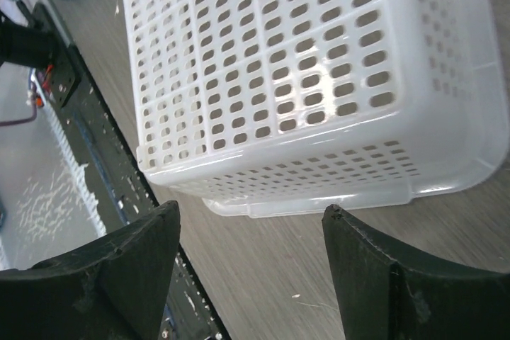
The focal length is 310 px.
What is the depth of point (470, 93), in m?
0.196
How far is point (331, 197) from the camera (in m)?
0.248
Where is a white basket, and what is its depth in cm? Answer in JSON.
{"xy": [319, 103], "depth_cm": 14.8}
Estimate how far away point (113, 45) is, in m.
0.416
